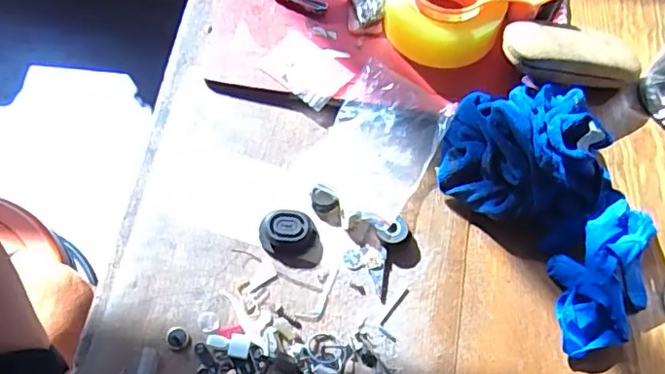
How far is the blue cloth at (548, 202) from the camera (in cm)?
51.0
